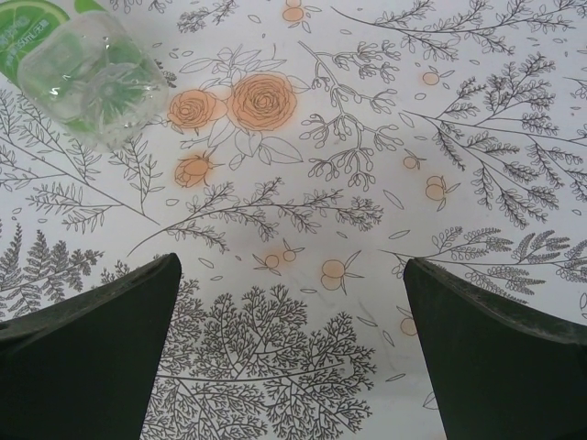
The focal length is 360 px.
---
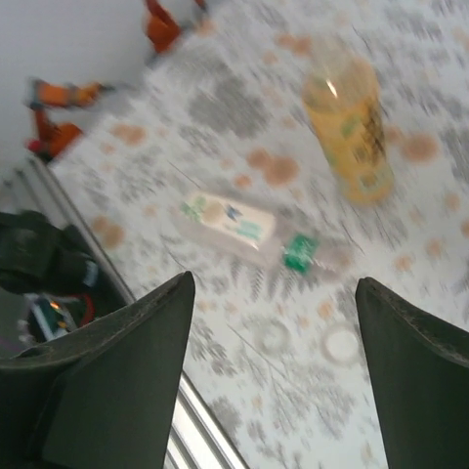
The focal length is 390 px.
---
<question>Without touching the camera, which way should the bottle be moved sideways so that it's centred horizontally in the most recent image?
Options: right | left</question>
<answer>left</answer>
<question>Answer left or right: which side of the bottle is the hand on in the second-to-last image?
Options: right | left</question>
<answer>right</answer>
